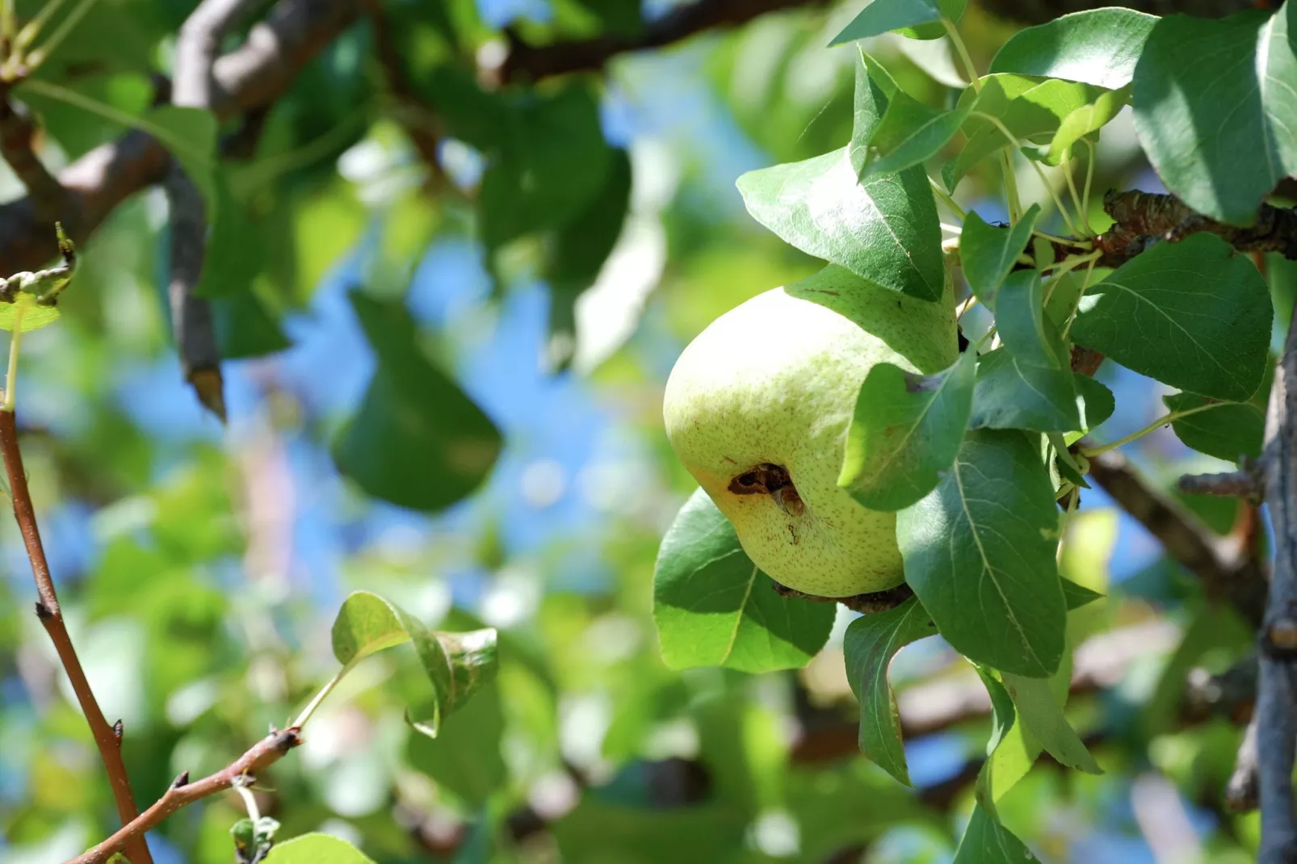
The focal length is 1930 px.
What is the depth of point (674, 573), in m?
0.470
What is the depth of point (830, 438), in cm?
40.8
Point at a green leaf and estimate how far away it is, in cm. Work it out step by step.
Pixel: (990, 554)
Opposite edges: (971, 432), (1010, 671)
Span in the image = √((1010 − 971)² + (671 − 432)²) = 242 px
Physical span ≈ 4.8 cm
Depth = focal length × physical span ÷ span in the image = 1930 × 4.8 ÷ 242 = 38.3 cm
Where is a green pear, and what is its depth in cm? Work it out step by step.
Pixel: (800, 421)
Opposite edges: (777, 580), (824, 269)
Span in the image = √((824 − 777)² + (580 − 269)²) = 315 px
Physical span ≈ 6.8 cm
Depth = focal length × physical span ÷ span in the image = 1930 × 6.8 ÷ 315 = 41.7 cm
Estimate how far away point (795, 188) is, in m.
0.417
